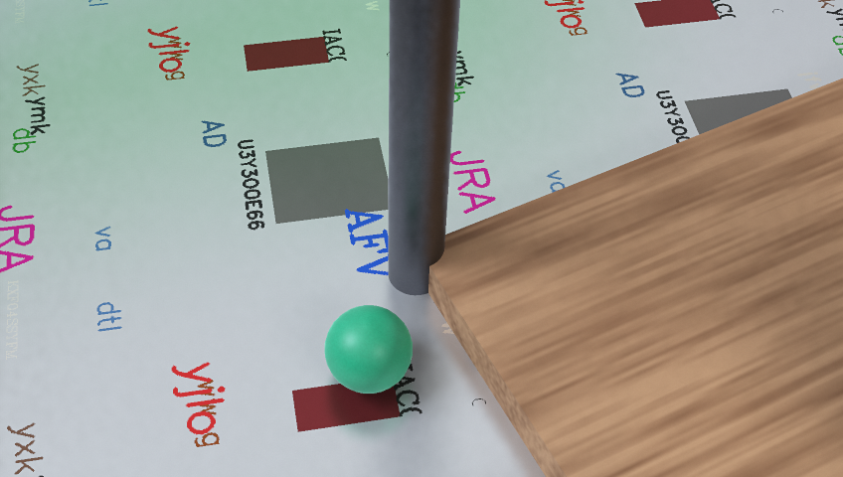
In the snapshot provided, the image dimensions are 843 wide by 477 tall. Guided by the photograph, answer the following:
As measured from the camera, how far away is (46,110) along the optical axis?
0.50 m

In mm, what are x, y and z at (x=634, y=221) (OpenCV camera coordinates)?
(78, -6, 446)

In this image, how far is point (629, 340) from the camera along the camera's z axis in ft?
1.36

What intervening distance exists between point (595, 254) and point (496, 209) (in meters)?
0.05

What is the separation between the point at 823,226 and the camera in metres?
0.45

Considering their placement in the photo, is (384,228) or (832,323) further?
(384,228)

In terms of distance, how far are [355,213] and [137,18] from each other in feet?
0.48

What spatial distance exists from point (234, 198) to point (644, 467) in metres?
0.19

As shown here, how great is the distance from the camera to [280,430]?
407 mm

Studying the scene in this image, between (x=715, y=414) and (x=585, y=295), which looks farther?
(x=585, y=295)

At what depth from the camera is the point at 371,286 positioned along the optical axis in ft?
1.46

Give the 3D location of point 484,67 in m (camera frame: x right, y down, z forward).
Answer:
(0.027, -0.073, 0.518)

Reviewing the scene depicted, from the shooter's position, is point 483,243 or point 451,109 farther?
point 483,243

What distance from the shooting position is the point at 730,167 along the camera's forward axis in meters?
0.46

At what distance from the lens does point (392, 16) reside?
0.35 meters

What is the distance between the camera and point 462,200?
472 millimetres

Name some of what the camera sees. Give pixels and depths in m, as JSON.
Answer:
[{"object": "ball", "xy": [368, 349], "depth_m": 0.396}]

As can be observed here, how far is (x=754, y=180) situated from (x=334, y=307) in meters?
0.17
